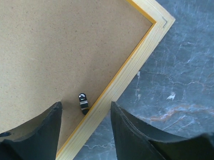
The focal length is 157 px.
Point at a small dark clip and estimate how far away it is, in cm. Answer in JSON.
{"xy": [83, 102], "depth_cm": 16.3}
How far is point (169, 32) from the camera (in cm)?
16.7
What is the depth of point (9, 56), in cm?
15.5
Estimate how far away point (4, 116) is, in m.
0.16
